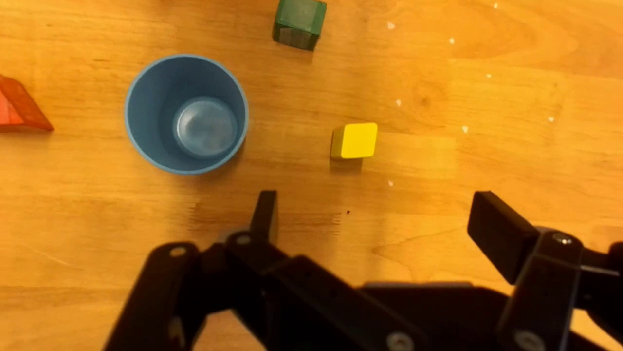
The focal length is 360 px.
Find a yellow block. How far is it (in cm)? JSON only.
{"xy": [359, 140], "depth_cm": 30.4}
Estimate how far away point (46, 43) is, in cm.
30.4
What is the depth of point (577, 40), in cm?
37.0
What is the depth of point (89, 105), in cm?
30.8
